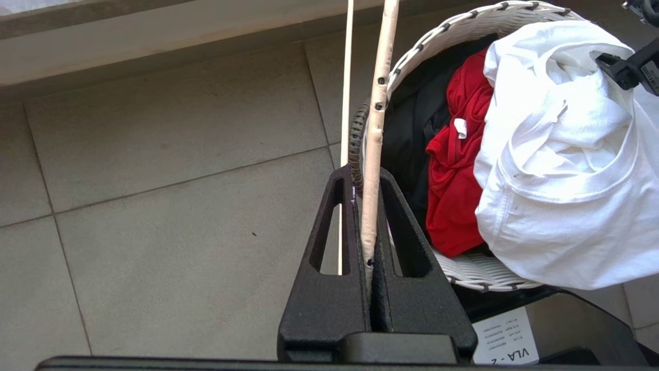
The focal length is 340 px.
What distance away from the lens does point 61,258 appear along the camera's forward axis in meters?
0.690

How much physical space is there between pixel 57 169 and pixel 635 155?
0.930m

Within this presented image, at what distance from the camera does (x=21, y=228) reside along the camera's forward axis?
2.240ft

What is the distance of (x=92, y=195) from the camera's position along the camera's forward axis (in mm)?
693

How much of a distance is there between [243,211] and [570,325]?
2.010 feet

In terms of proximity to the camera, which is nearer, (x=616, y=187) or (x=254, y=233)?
(x=616, y=187)

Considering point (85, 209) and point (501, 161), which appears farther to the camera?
point (85, 209)

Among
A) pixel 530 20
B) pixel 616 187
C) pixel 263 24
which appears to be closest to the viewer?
pixel 616 187

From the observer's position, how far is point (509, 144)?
33.9 centimetres

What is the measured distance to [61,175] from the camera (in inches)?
27.02

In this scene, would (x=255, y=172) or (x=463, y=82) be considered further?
(x=255, y=172)

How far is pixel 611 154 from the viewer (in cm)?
33.2

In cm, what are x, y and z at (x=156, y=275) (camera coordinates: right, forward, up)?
(-36.7, 70.5, -18.5)

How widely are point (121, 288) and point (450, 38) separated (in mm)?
766

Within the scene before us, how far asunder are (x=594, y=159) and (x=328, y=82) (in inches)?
20.29

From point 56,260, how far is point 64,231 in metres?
0.064

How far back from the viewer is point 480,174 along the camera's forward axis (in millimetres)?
366

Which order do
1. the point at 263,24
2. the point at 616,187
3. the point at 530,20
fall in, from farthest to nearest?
the point at 263,24 → the point at 530,20 → the point at 616,187

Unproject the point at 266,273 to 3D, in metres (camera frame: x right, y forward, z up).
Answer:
(-0.139, 0.724, -0.184)

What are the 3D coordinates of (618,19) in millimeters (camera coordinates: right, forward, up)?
(649, 763, 379)

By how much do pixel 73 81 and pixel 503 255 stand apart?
79.8cm

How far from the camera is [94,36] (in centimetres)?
52.2

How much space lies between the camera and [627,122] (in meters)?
0.336
